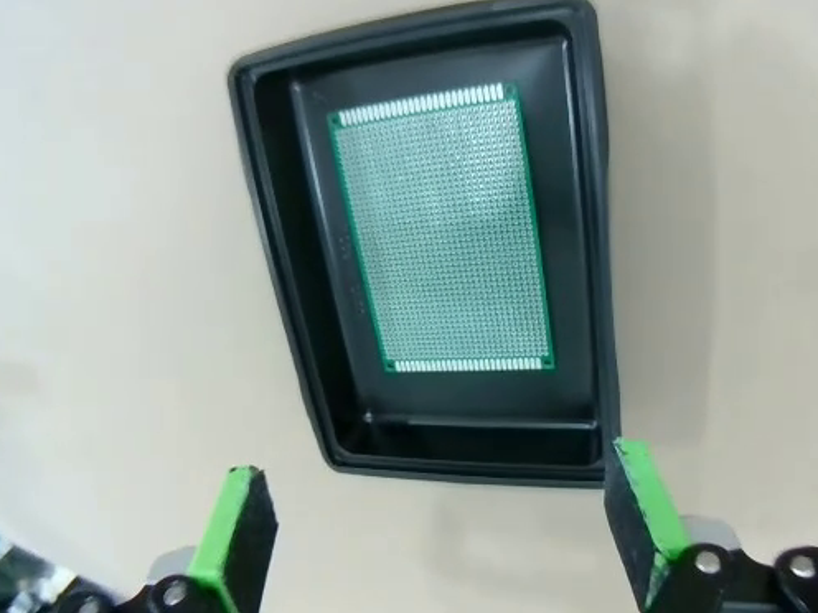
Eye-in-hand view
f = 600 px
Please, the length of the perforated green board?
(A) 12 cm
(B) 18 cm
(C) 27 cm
A
